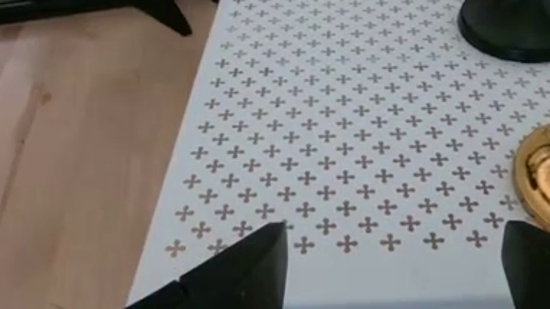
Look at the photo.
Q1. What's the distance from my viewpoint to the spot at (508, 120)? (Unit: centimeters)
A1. 19.8 cm

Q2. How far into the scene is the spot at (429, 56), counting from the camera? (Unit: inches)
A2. 9.3 in

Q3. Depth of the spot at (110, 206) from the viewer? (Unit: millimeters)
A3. 384 mm

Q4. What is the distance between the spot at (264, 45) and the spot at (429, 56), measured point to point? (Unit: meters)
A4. 0.091 m

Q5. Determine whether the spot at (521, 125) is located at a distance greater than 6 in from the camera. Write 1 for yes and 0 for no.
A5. 1

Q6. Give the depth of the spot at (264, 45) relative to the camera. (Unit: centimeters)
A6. 26.4 cm

